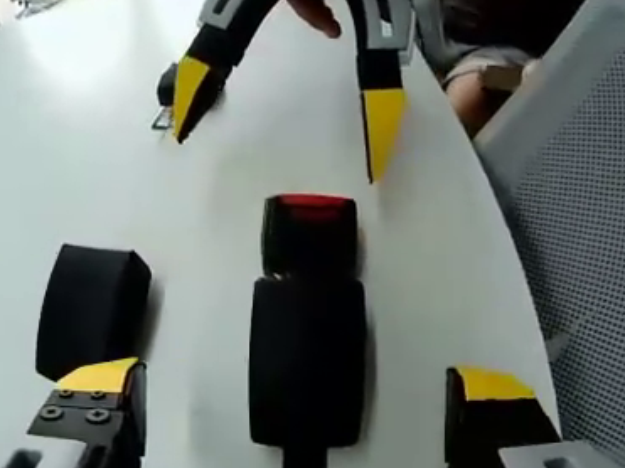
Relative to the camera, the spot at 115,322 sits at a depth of 6 inches.
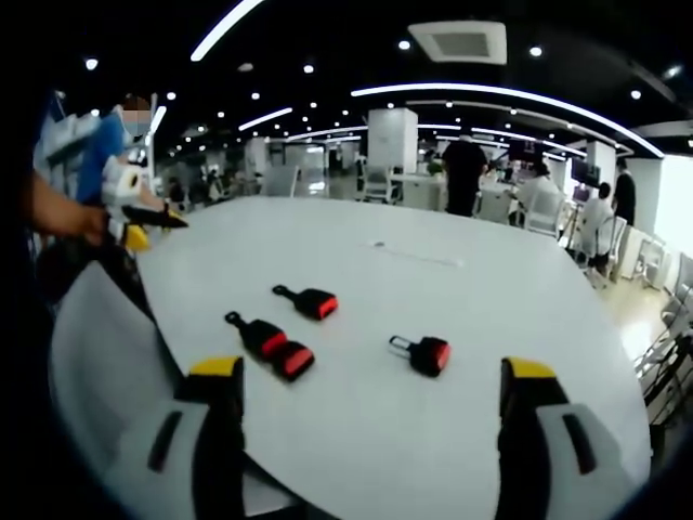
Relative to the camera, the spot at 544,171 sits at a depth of 79 inches.
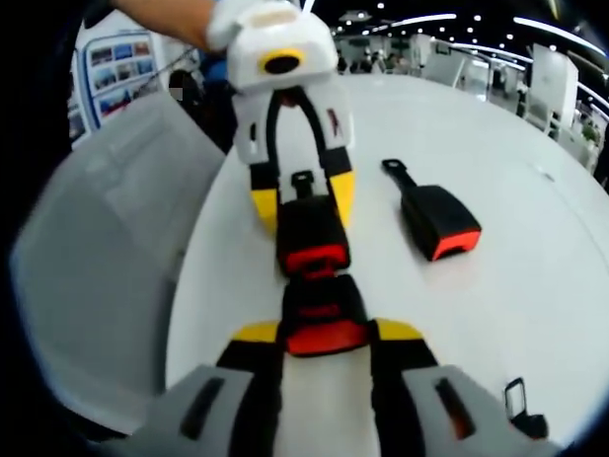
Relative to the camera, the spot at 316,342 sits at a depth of 4 inches.
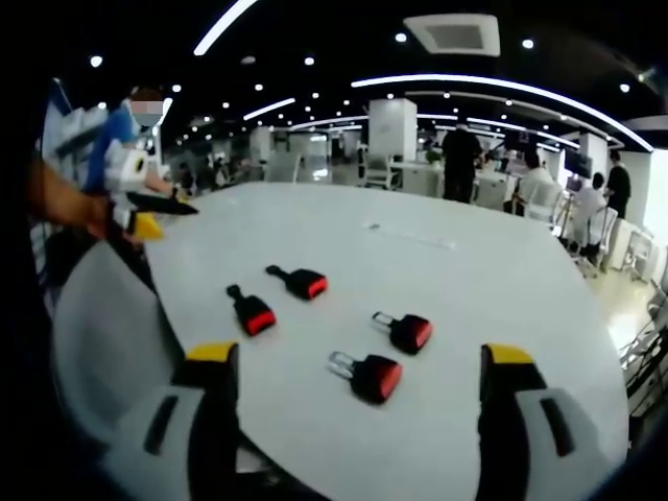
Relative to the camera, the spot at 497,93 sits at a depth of 123 inches.
